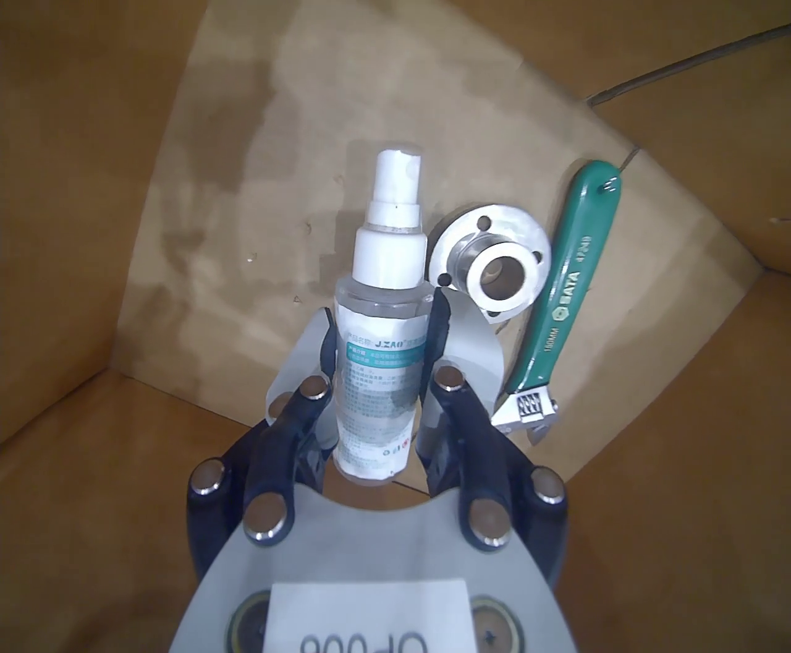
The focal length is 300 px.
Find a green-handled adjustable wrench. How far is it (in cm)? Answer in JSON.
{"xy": [526, 404], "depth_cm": 15.7}
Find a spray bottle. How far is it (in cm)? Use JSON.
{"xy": [383, 302], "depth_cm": 10.0}
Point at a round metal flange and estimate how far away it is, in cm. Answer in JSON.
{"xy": [492, 252], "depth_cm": 11.9}
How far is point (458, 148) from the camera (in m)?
0.123
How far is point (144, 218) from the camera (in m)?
0.132
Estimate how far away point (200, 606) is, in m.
0.045
